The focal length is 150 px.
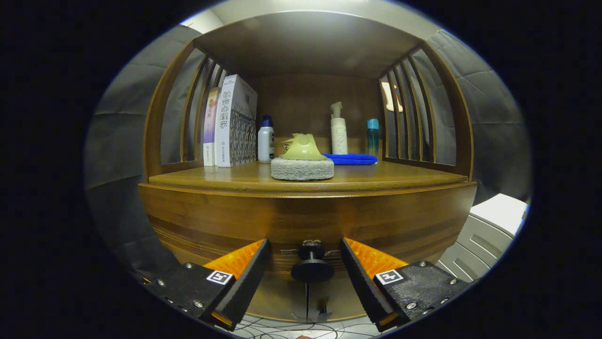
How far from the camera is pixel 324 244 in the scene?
15.0 cm

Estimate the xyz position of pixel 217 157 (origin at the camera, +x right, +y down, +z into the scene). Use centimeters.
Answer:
(-18.6, -4.3, 29.0)

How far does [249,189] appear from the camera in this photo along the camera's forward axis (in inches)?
5.84

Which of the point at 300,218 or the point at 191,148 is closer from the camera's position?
the point at 300,218

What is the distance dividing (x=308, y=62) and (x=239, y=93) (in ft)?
0.829

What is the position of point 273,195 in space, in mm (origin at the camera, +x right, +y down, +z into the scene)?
(-30, 21, 145)

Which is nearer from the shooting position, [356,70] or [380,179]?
[380,179]

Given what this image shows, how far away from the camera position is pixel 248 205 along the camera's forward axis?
143 millimetres

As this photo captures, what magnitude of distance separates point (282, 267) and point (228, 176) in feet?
0.484

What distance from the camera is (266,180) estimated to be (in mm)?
168

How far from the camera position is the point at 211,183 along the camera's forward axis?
0.150 meters

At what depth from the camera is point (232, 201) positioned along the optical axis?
142mm

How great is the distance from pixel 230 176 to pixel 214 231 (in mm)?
82

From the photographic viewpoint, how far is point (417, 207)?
0.481 ft

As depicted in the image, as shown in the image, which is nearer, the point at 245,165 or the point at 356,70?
the point at 245,165

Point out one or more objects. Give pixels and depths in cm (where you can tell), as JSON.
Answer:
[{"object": "round dark knob", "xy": [312, 264]}, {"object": "folded blue cloth", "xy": [350, 159], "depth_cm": 32.7}, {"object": "teal bottle", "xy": [372, 136], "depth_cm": 38.3}, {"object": "yellow-green handle", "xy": [302, 149], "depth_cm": 16.9}, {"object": "wooden countertop", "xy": [390, 181], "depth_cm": 15.3}, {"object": "white pump bottle", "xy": [338, 129], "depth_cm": 38.9}]

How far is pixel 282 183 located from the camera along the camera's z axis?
15.3 centimetres

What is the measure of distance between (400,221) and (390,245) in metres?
0.040
